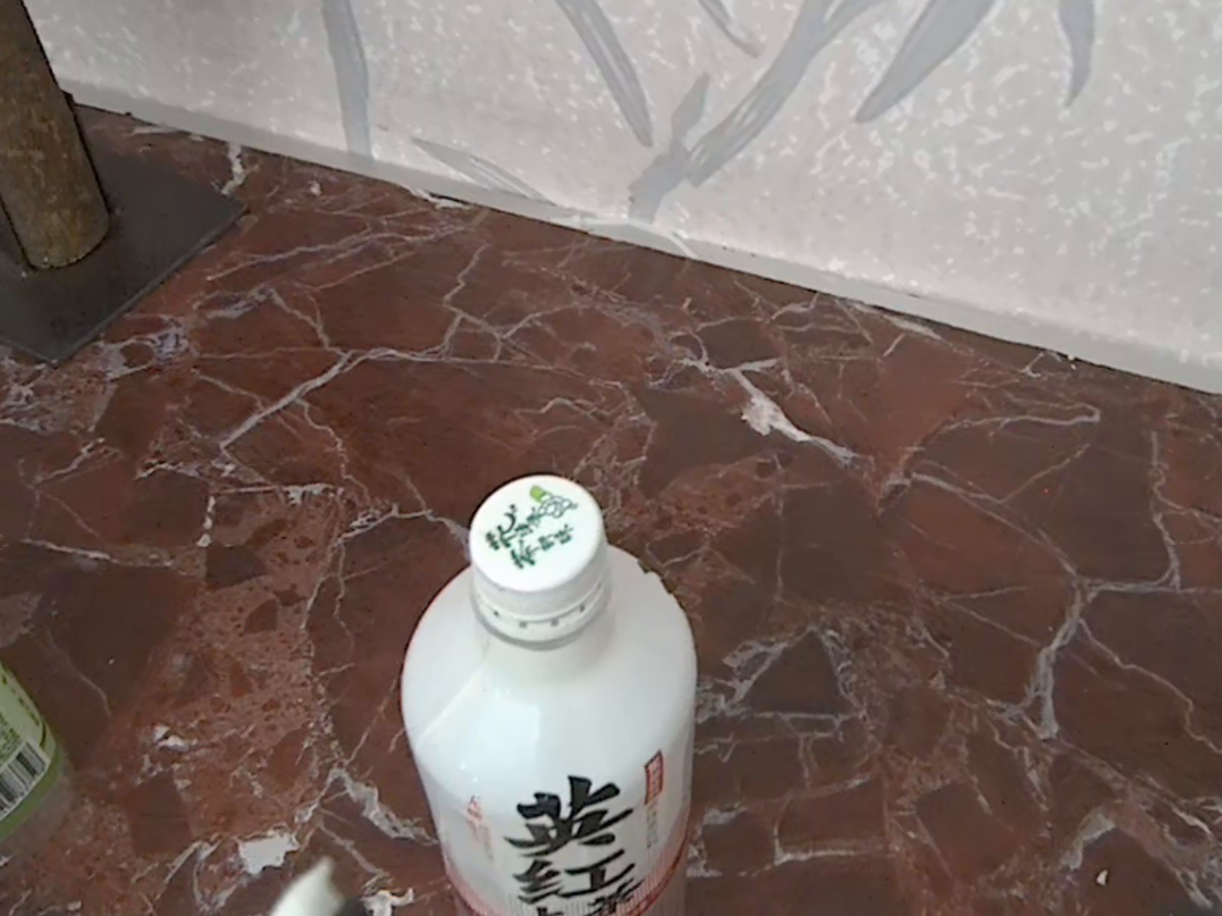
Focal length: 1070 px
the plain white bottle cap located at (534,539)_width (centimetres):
2.9
